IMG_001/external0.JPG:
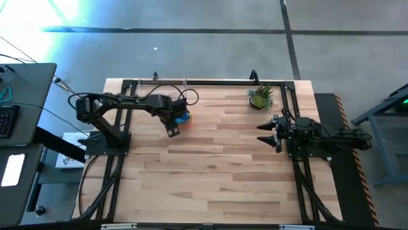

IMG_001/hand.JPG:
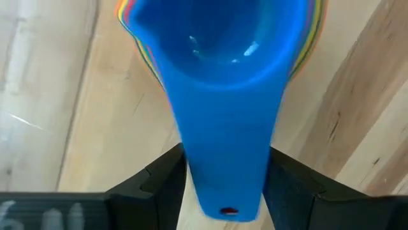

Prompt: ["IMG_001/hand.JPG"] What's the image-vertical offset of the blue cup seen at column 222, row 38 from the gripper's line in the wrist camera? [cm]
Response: up: 5.6 centimeters

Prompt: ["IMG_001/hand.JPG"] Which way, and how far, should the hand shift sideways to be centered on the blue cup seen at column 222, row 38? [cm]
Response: left: 0.4 centimeters

